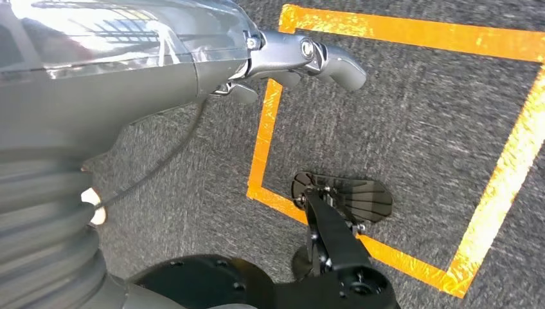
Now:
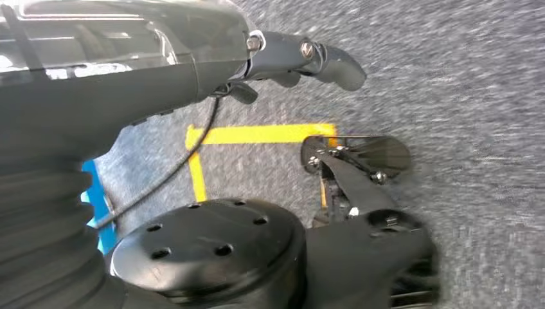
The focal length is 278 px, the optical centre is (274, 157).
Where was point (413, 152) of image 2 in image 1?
[396, 201]
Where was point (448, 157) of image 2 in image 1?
[427, 211]
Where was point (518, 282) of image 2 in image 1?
out of view
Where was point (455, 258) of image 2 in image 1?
out of view
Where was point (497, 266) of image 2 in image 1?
out of view
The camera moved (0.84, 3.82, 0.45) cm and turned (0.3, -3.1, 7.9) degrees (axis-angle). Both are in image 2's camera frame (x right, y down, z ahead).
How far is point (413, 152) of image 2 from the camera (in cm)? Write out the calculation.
Same point in image 1: (396, 201)
Lens distortion: small
Corrected for the turn = (396, 201) rotated by (-0.3, 3.1, -7.9) degrees = (420, 185)
Parallax in y = 185 − 152 = 33 px
Pixels from centre = 185 − 157 = 28 px
Depth = (focal length × move down − pixels from centre × move ahead) ÷ parallax = (278 × 3.82 − 28 × 0.45) ÷ 33 = (1061.96 − 12.6) ÷ 33 = 1049.36 ÷ 33 = 31.8 cm
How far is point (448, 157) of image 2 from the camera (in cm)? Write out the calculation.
Same point in image 1: (427, 211)
Lens distortion: small
Corrected for the turn = (427, 211) rotated by (-0.3, 3.1, -7.9) degrees = (454, 191)
Parallax in y = 191 − 157 = 34 px
Pixels from centre = 191 − 157 = 34 px
Depth = (focal length × move down − pixels from centre × move ahead) ÷ parallax = (278 × 3.82 − 34 × 0.45) ÷ 34 = (1061.96 − 15.3) ÷ 34 = 1046.66 ÷ 34 = 30.8 cm
